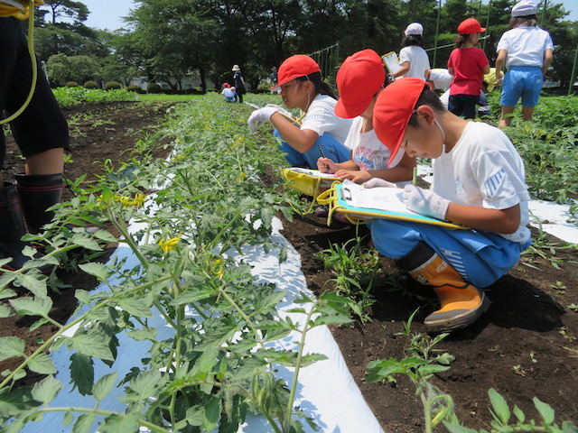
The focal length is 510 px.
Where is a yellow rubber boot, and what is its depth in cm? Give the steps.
Location: (448, 293)
Opposite edges: (418, 244), (468, 325)
Span in pixels = √((468 − 418)² + (325 − 244)²) = 95 px
Real span ≈ 21.7 cm
Depth = focal length × real span / span in pixels = 510 × 21.7 / 95 = 116.5 cm
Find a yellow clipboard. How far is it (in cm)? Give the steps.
Location: (369, 213)
Opposite edges: (317, 200), (467, 229)
Span in pixels = √((467 − 317)² + (229 − 200)²) = 153 px
Real span ≈ 37.2 cm
Depth = focal length × real span / span in pixels = 510 × 37.2 / 153 = 124.0 cm
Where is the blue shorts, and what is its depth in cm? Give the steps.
Location: (451, 246)
Opposite edges: (371, 230), (516, 262)
Span in pixels = √((516 − 371)² + (262 − 230)²) = 148 px
Real span ≈ 34.5 cm
Depth = focal length × real span / span in pixels = 510 × 34.5 / 148 = 118.9 cm
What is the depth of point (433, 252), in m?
1.194
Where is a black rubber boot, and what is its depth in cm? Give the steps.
Location: (38, 198)
Opposite edges: (34, 233), (41, 174)
Span in pixels = √((41 − 34)² + (233 − 174)²) = 59 px
Real span ≈ 16.3 cm
Depth = focal length × real span / span in pixels = 510 × 16.3 / 59 = 140.9 cm
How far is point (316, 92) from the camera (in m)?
1.853
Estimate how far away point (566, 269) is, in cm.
142.0
